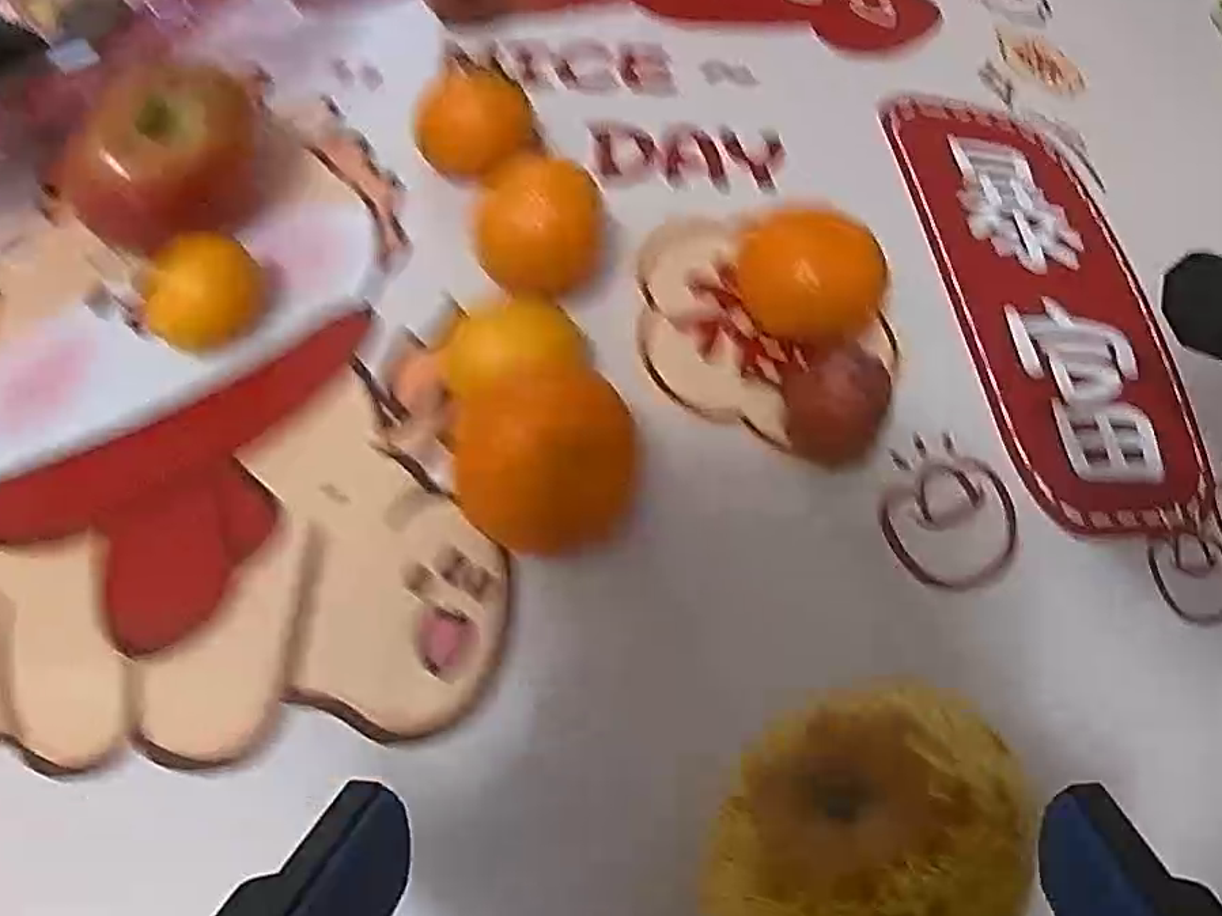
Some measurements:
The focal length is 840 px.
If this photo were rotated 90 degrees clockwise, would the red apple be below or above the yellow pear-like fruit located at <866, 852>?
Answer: Above.
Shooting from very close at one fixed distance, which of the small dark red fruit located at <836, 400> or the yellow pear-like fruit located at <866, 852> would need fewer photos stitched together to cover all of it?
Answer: The small dark red fruit.
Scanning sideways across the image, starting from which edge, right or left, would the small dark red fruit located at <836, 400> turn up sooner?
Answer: Right.
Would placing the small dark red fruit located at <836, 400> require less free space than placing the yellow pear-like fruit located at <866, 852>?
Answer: Yes.
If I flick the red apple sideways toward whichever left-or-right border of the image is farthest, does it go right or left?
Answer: Right.
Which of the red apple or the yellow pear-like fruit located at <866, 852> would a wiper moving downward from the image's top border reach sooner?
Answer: The red apple.
